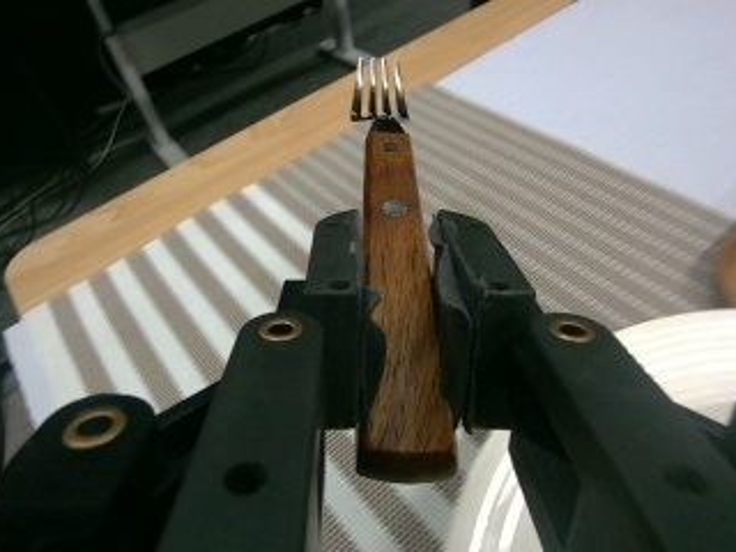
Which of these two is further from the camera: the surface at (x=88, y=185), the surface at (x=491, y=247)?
the surface at (x=88, y=185)

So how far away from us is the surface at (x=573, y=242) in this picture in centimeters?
24.6 cm

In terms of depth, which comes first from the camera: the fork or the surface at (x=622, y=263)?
the fork

